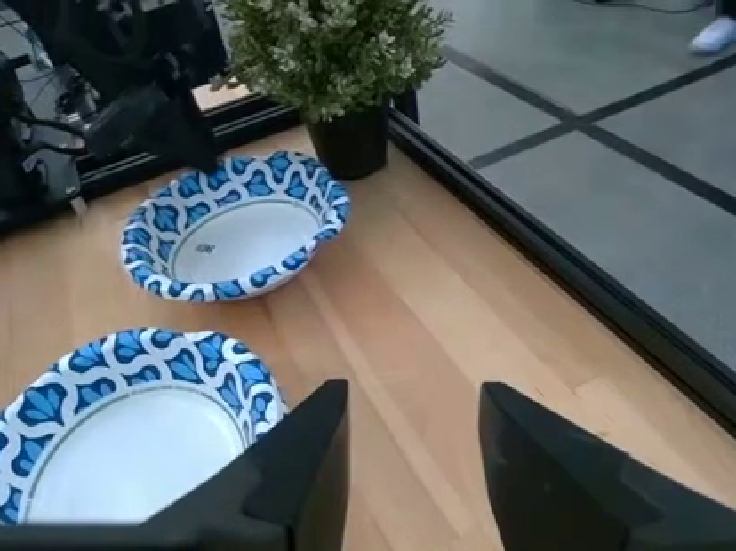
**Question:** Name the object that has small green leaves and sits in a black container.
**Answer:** It is a potted plant.

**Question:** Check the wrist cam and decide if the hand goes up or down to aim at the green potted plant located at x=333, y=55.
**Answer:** Shift up.

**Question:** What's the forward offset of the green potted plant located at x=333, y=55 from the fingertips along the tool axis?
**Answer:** Estimated 37.9 cm.

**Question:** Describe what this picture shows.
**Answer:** Two blue-and-white patterned bowls and a potted plant sit on a wooden table in front of a black gripper, with a grey floor beyond the table.

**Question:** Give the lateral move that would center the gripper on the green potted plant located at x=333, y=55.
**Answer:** 2.7 cm to the left, more or less.

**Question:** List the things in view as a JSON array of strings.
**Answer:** ["blue-and-white patterned bowl", "blue-and-white patterned bowl", "potted plant", "wooden table", "black gripper fingers", "black equipment", "grey floor with dark lines", "white shoe"]

